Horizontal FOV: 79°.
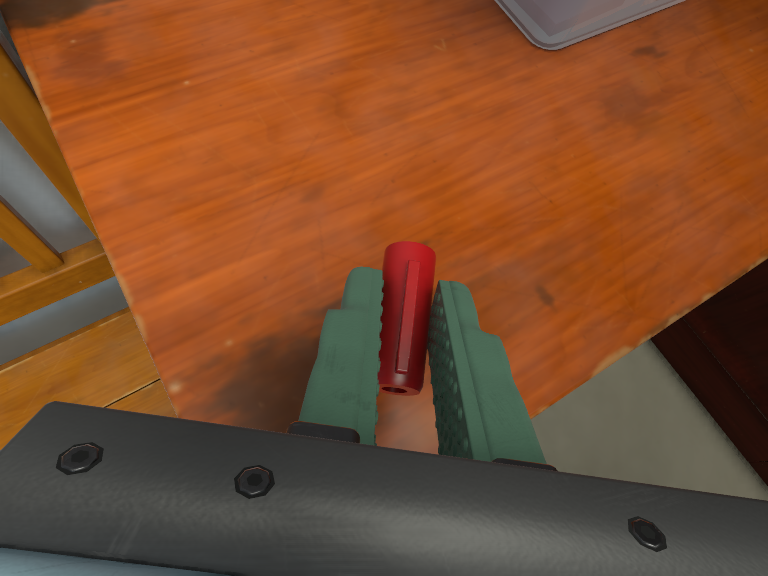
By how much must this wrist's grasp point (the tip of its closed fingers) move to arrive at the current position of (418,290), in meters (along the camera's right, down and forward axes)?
(0.004, -0.003, -0.007)

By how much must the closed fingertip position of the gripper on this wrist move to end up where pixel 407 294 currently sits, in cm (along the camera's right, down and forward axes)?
(0.0, -0.2, -1.2)

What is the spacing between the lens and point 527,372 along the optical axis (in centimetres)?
23.5

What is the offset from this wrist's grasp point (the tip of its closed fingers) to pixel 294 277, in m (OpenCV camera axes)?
(-0.053, -0.010, 0.086)

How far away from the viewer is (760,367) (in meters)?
0.90

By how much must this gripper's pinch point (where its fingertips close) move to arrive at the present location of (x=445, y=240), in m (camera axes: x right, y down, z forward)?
(0.027, -0.031, 0.105)

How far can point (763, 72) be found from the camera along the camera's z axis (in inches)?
13.52

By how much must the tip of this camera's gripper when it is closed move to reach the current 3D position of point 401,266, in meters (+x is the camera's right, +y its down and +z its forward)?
(-0.001, -0.011, -0.004)

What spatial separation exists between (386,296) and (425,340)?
0.060ft

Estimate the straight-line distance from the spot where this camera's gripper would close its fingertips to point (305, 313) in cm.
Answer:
9.2

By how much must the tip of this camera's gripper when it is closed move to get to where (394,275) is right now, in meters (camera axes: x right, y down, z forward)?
(-0.004, -0.008, -0.005)

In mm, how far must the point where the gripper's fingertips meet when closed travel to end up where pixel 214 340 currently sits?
114

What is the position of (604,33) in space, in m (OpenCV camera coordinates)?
(0.161, -0.186, 0.338)

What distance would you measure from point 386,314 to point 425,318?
1.2 centimetres

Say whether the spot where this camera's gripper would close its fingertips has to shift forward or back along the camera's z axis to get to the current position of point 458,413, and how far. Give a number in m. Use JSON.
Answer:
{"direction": "back", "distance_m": 0.057}

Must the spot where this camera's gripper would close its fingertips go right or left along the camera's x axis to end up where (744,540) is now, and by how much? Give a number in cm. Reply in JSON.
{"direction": "right", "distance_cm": 4.1}

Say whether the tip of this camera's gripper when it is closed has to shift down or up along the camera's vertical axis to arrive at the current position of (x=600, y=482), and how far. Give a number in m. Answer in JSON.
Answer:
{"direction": "down", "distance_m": 0.024}

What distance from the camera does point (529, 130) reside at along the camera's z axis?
29.5cm

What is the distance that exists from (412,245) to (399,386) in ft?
0.15

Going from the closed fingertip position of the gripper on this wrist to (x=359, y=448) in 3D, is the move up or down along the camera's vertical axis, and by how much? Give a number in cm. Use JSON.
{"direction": "down", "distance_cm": 1.8}
